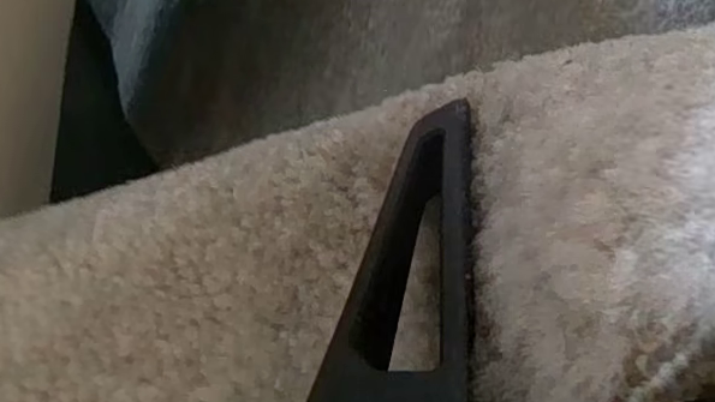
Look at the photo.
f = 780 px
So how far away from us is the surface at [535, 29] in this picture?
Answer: ~30.4 centimeters
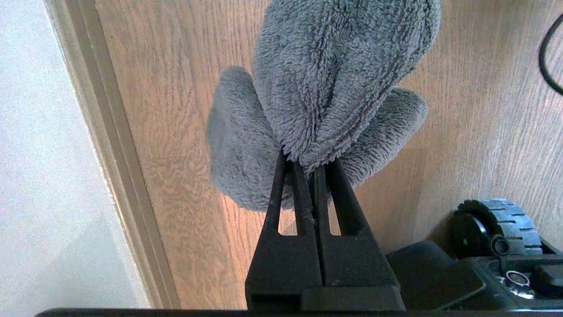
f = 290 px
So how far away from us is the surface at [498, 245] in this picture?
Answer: ~37.4 centimeters
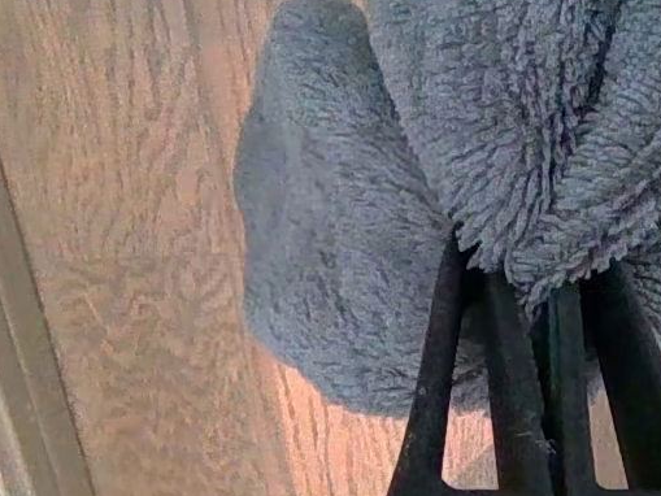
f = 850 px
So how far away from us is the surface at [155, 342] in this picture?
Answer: ~51.4 centimeters
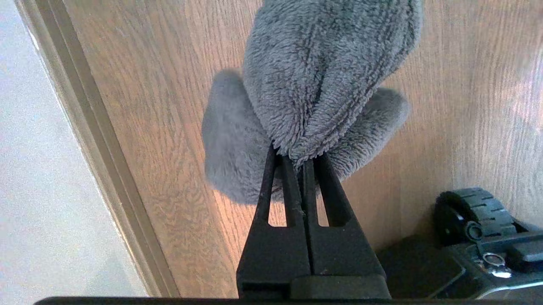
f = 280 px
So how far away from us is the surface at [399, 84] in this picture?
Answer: ~46.4 centimeters
